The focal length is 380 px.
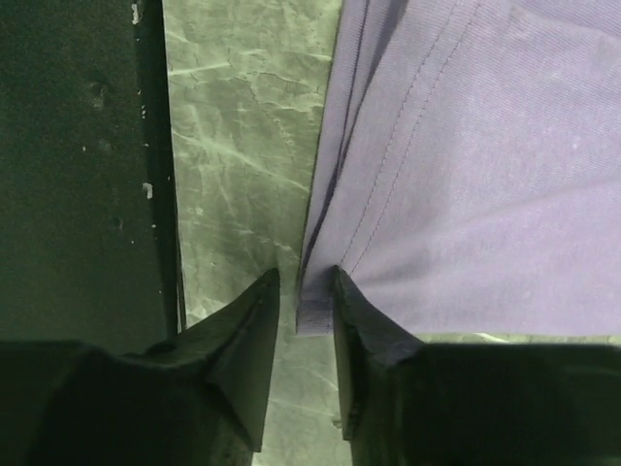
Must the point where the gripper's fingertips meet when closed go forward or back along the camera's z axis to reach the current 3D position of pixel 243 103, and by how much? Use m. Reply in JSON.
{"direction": "back", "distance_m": 0.029}

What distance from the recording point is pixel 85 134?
0.118 metres

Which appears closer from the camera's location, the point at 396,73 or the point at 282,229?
the point at 396,73

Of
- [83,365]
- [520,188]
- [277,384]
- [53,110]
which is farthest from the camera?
[277,384]

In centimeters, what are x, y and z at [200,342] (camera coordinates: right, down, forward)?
(-2.4, 2.3, 7.9)

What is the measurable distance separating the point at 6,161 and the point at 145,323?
7.4 cm

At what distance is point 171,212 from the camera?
0.134m

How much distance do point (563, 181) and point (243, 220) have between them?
12.2cm

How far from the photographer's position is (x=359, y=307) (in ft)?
0.338

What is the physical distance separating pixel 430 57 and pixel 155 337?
148 millimetres

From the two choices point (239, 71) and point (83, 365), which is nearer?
point (83, 365)

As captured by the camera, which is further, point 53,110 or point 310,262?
point 310,262

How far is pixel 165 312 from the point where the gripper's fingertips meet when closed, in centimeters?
5.8

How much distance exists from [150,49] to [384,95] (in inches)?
2.85

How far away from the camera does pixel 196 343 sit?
0.256ft

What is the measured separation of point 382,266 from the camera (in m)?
0.151

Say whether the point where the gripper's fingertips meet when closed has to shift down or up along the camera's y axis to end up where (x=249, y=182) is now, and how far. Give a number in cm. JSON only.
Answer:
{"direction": "up", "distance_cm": 3.5}

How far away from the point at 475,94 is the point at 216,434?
0.123 meters

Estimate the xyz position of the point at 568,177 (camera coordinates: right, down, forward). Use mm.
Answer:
(95, -20, 143)

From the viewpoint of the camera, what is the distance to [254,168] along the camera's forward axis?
13.1 cm

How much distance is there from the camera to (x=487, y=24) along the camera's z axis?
0.117 meters

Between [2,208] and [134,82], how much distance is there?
0.062 meters

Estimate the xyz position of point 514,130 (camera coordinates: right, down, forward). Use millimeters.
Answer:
(69, -35, 132)

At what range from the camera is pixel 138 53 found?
4.34 inches

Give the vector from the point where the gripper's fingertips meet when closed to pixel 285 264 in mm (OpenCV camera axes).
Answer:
(-7, -5, 0)

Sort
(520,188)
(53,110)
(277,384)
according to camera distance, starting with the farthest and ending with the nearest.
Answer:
1. (277,384)
2. (520,188)
3. (53,110)

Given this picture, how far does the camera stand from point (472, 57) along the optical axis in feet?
0.398
